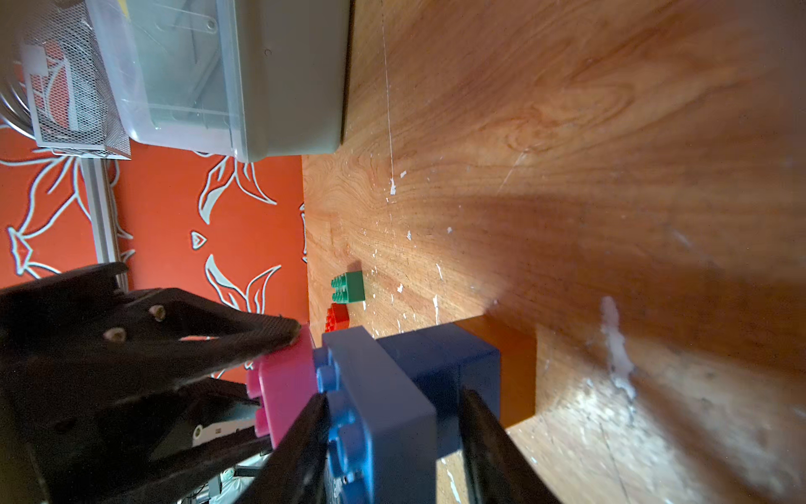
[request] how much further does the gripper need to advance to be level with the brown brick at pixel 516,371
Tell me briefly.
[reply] Roughly 1.6 centimeters.
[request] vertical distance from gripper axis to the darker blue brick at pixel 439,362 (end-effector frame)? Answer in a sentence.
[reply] Move 0.9 centimeters up.
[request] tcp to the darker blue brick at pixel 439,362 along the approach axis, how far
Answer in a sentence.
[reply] That'd be 0.9 centimeters.
